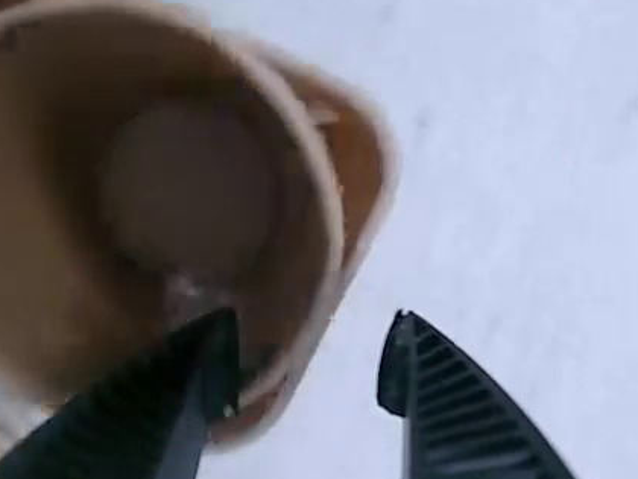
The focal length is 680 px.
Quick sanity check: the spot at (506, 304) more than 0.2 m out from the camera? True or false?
true
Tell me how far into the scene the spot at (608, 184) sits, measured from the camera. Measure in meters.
0.296 m
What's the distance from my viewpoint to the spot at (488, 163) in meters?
0.290 m
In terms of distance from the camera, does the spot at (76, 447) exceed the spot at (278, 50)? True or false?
false
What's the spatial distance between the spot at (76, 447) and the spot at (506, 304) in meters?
0.228 m
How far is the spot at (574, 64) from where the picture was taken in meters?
0.293 m
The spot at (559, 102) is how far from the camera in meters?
0.293 m
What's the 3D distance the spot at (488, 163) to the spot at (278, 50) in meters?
0.099 m
